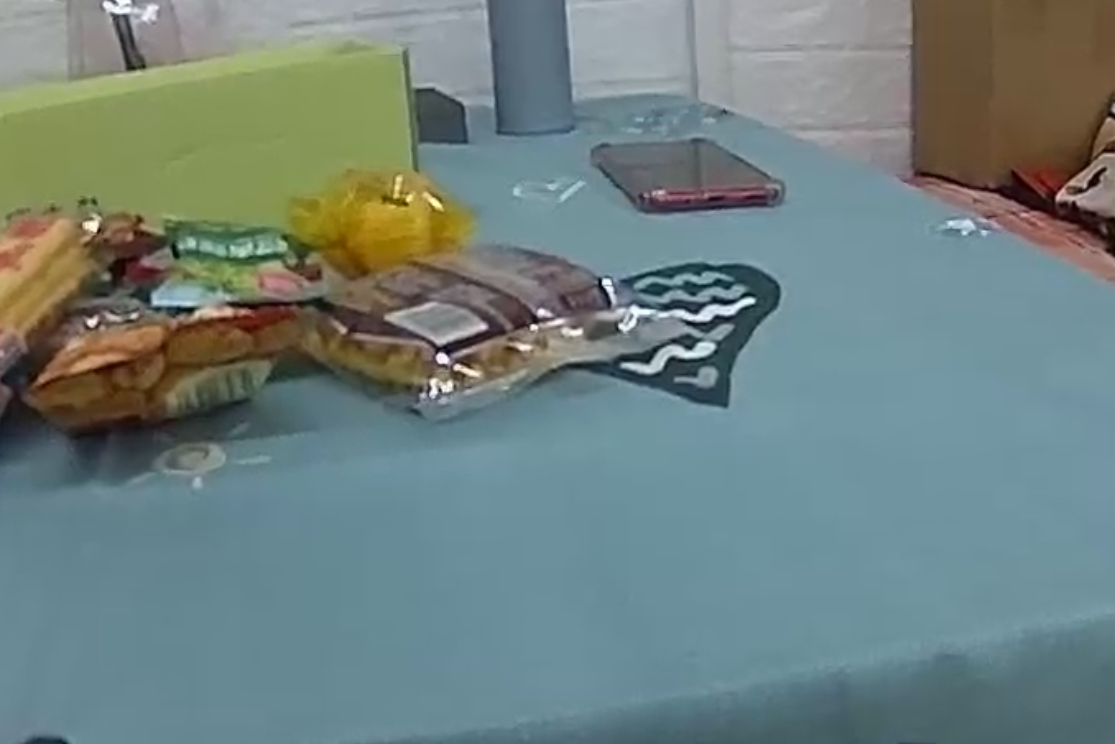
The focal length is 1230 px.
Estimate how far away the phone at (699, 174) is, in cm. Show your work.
True size ≈ 8.4 cm
Edge pixels: (609, 180), (761, 170)
Apparent size = sqrt((761 - 609)^2 + (180 - 170)^2) = 152 px
Depth = focal length * true size / apparent size = 1230 * 8.4 / 152 = 68.0 cm
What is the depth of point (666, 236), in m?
0.567
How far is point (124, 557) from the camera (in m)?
0.306
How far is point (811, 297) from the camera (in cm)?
46.4
